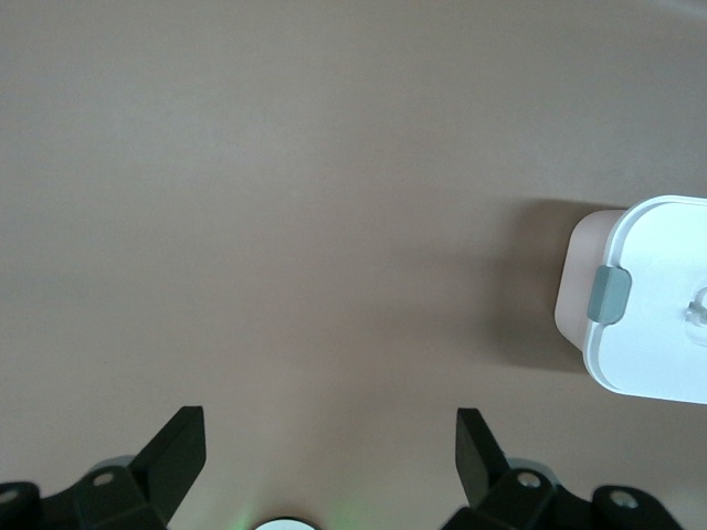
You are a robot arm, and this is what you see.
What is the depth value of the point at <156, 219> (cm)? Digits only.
60
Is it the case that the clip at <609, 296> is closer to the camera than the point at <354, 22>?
yes
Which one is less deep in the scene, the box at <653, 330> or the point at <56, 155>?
box at <653, 330>
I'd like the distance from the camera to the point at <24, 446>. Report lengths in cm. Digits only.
66
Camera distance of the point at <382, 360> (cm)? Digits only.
65
